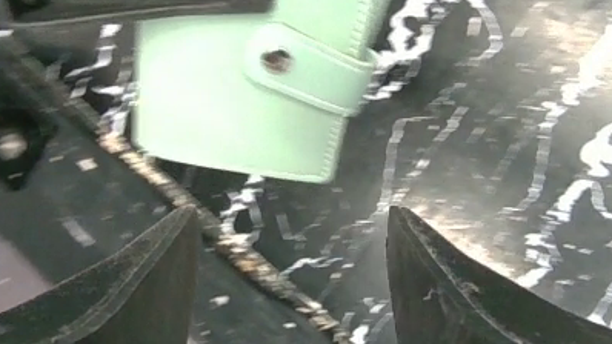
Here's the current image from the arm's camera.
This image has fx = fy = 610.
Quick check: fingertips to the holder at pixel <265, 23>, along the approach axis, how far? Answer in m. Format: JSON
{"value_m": 0.074}
